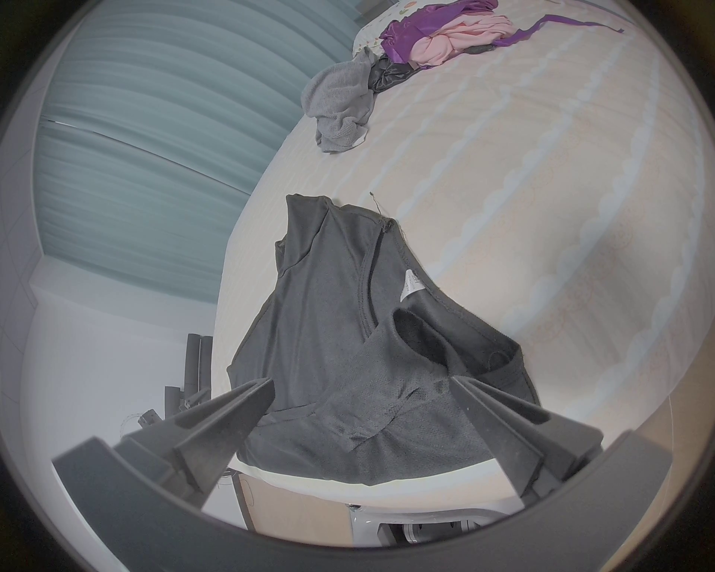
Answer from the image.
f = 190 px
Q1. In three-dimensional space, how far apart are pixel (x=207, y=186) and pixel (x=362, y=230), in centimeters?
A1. approximately 171 centimeters

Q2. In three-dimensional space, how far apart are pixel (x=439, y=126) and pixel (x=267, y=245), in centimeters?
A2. approximately 48 centimeters

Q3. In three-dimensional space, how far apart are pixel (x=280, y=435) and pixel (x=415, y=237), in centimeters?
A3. approximately 35 centimeters

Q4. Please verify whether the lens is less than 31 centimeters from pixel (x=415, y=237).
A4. yes

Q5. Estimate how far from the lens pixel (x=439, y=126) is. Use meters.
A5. approximately 0.19 meters

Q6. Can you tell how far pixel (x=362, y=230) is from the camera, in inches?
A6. approximately 9 inches

